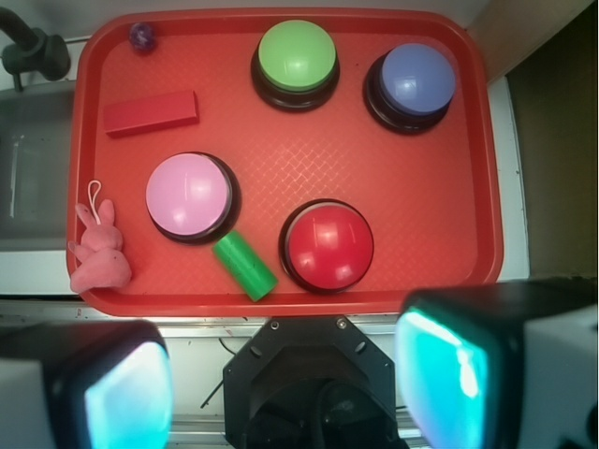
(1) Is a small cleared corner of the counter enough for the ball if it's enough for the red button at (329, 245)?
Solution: yes
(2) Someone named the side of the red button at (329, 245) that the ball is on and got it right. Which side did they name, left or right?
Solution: left
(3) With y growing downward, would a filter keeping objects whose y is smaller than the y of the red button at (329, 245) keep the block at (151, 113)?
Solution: yes
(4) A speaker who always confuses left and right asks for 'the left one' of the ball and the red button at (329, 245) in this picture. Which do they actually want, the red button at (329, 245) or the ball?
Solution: the red button
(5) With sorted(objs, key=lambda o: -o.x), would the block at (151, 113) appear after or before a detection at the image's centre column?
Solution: after
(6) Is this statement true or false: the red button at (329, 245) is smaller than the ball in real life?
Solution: false
